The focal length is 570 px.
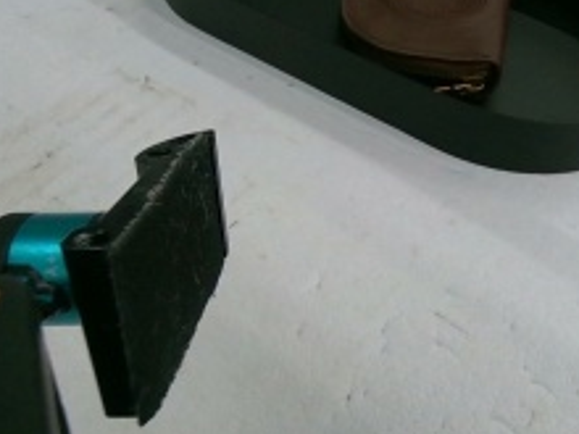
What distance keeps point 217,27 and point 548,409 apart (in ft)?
0.767

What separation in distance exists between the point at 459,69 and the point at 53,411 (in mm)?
232

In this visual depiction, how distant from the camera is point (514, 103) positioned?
0.267 metres

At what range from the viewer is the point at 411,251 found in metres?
0.213

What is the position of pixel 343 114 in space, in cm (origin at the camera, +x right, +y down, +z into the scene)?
(2.6, -4.8, 26.4)

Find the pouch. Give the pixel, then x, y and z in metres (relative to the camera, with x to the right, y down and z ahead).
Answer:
(425, 6), at (0.066, -0.103, 0.270)

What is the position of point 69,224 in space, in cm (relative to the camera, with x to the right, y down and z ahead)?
(-3.1, 0.1, 8.9)

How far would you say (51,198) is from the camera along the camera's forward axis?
23.5cm

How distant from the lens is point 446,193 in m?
0.231

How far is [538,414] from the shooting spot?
6.73 inches

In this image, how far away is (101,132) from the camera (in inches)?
10.19

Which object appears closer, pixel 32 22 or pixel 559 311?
pixel 559 311

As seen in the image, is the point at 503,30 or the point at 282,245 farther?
the point at 503,30

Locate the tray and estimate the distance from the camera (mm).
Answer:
(553, 138), 219 mm

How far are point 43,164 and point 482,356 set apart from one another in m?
0.187

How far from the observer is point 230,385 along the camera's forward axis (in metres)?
0.183

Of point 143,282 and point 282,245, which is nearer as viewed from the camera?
point 143,282

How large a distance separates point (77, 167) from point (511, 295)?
7.02 inches

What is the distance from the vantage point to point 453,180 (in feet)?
0.774
